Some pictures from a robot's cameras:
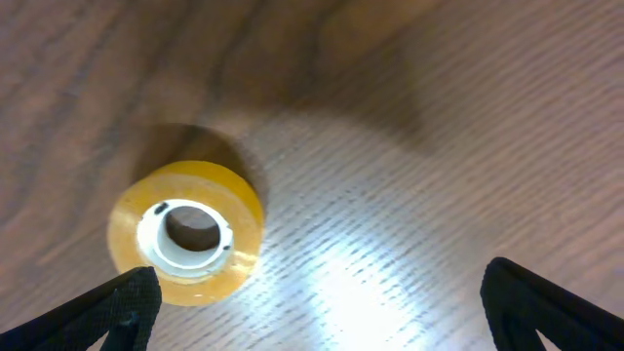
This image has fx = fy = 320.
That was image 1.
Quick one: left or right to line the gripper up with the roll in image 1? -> left
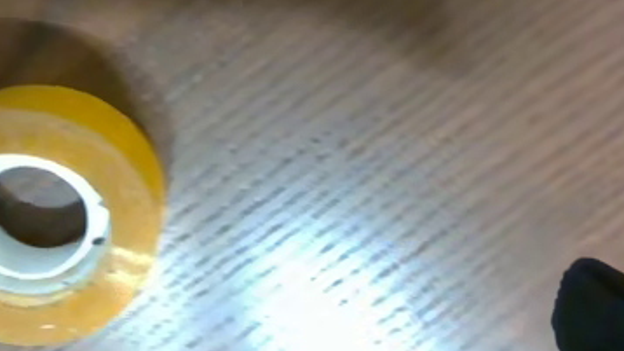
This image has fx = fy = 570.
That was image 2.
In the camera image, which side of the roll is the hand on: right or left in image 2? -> right
